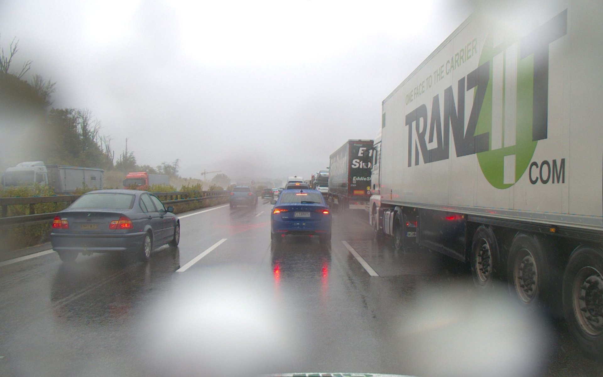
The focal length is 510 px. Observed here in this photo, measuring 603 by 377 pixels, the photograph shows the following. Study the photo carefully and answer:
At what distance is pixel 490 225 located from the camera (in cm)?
671

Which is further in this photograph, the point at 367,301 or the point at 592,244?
the point at 367,301

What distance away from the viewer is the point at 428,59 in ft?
33.3

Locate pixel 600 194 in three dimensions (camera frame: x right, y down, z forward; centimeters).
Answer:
(245, 7, 423)

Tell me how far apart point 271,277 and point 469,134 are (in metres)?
7.53

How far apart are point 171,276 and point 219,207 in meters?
30.3

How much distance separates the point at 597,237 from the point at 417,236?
26.8ft

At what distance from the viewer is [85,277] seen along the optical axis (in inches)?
358

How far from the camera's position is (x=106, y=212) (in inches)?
363

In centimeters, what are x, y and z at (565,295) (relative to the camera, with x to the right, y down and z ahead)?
(242, 98, 475)

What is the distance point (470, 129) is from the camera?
25.3ft

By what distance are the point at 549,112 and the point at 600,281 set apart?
6.01 ft

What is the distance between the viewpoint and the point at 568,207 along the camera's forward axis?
496 centimetres

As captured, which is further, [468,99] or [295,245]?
[295,245]

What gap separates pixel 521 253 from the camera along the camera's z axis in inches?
230

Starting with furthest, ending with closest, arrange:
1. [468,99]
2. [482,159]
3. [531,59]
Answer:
[468,99]
[482,159]
[531,59]

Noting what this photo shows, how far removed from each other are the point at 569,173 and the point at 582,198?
314 millimetres

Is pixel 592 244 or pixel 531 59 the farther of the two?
pixel 531 59

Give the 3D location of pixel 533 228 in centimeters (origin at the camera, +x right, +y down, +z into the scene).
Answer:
(237, 43, 529)

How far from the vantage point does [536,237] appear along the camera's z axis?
5380 millimetres

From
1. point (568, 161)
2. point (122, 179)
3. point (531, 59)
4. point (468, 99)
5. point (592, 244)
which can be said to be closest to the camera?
point (592, 244)

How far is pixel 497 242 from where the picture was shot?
676 centimetres

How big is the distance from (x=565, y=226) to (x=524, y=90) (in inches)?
68.5
